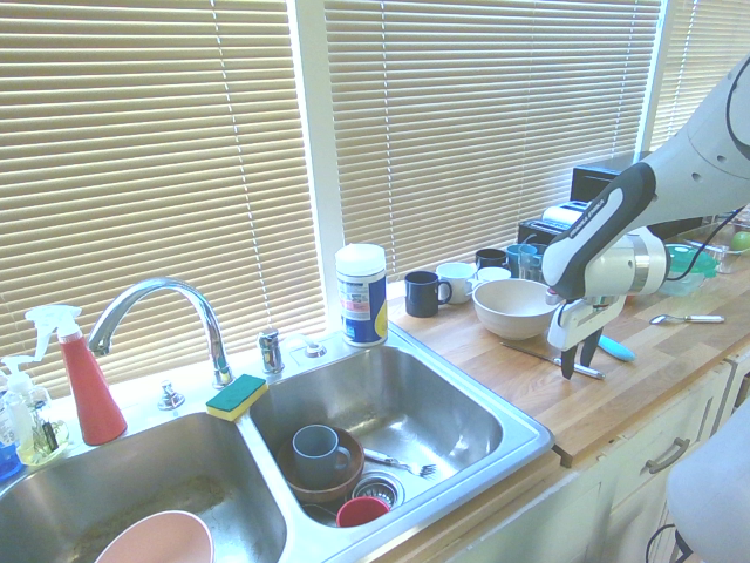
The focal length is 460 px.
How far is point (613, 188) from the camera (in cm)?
57.0
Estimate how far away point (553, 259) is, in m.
0.687
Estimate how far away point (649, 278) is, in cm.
66.9
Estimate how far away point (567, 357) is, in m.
0.855
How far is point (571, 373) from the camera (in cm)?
87.4
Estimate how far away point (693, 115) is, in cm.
48.6
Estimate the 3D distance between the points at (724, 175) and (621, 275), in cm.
22.2
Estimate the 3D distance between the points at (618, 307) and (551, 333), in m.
0.179
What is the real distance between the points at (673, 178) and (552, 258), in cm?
20.8
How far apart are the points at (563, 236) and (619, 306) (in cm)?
30.7
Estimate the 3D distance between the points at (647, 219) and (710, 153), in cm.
10.0
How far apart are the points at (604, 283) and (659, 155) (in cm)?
20.6
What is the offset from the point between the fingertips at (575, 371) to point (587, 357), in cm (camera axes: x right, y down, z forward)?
2.7, -2.6, 0.8
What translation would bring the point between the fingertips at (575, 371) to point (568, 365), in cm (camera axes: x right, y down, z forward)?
-3.5, -2.1, -5.0
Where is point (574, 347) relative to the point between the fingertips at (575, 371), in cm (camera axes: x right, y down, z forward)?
-3.2, -5.6, -6.9
